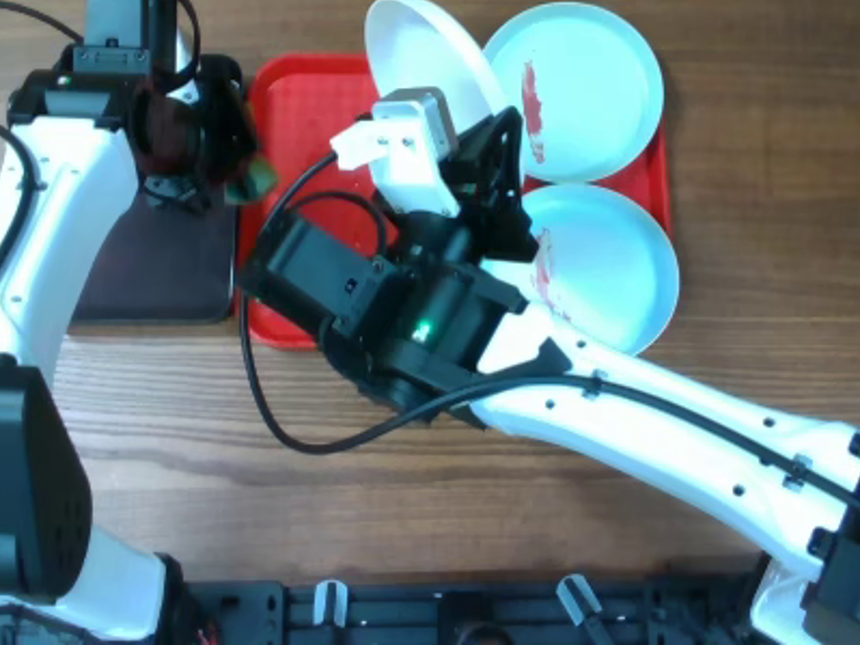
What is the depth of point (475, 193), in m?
0.59
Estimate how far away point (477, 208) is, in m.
0.59
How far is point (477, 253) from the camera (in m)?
0.61
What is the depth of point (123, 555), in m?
0.63
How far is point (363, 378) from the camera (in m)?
0.54
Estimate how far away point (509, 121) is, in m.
0.66
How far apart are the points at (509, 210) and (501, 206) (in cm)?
4.9
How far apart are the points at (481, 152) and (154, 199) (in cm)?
28.7
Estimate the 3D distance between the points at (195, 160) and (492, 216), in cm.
25.2
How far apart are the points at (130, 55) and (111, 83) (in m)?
0.06
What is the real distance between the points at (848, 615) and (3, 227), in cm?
42.7
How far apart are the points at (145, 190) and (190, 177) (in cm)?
4.2
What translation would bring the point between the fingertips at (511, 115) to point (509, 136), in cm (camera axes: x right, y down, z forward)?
-0.2, 1.6, -0.8
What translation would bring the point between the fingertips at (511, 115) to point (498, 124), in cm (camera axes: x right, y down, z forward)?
-1.0, 0.9, -2.2
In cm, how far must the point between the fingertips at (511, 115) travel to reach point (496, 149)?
2.6
